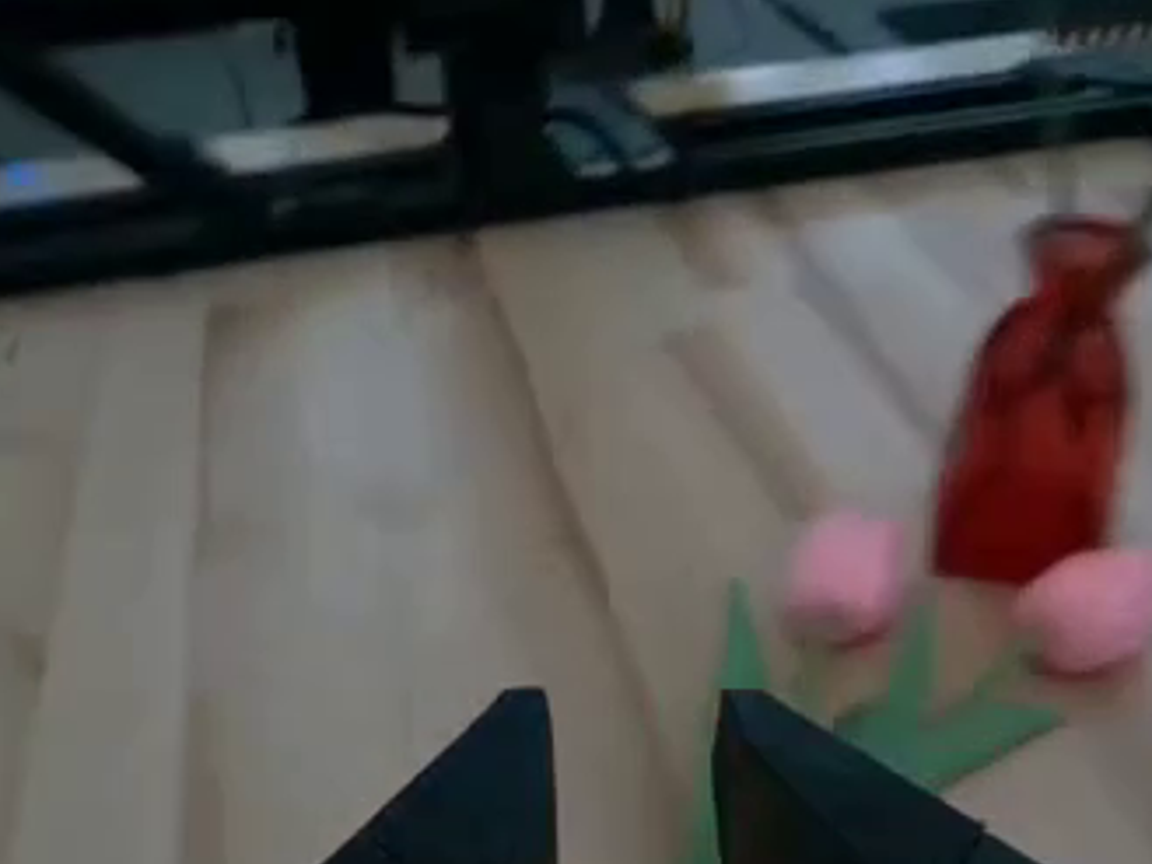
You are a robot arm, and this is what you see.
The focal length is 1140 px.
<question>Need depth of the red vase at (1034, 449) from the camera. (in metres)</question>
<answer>0.340 metres</answer>
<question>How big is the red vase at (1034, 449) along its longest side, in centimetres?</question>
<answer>11.2 centimetres</answer>
